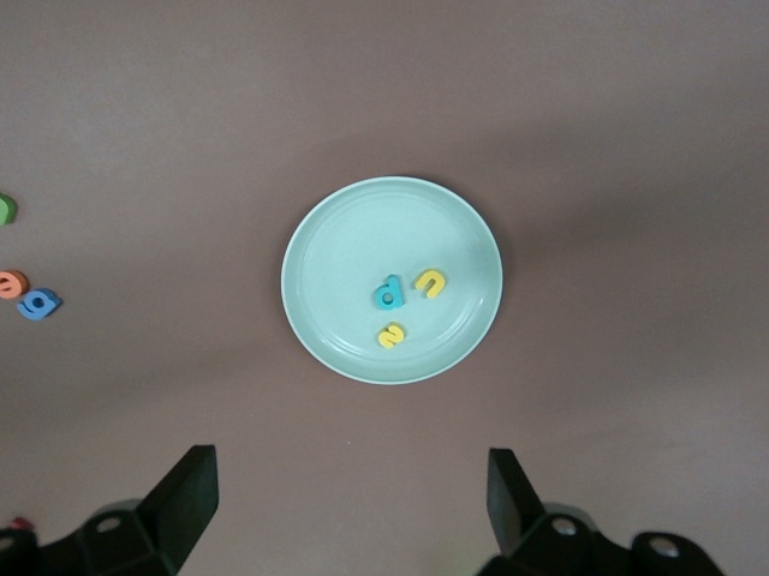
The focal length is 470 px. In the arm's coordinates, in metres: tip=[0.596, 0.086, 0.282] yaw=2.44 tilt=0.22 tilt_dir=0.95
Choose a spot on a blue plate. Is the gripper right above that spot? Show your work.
Blue plate: pixel (380, 228)
Spot straight below the gripper: (366, 254)
Error right in the image ~ 0.012 m
Error up in the image ~ 0.025 m
Image right, in the arm's axes = (cos(yaw), sin(yaw)) = (cos(2.44), sin(2.44)) = (-0.764, 0.645)
Image up, in the arm's axes = (-sin(yaw), cos(yaw)) = (-0.645, -0.764)
Move = error right * image right + error up * image up = 0.012 * (-0.764, 0.645) + 0.025 * (-0.645, -0.764) = (-0.025, -0.011) m
New position = tip + move = (0.596, 0.086) + (-0.025, -0.011) = (0.571, 0.075) m
Length of the move = sqrt((-0.025)**2 + (-0.011)**2) = 0.027 m
Lined up (within 0.02 m)? 0.027 >= 0.02, so no
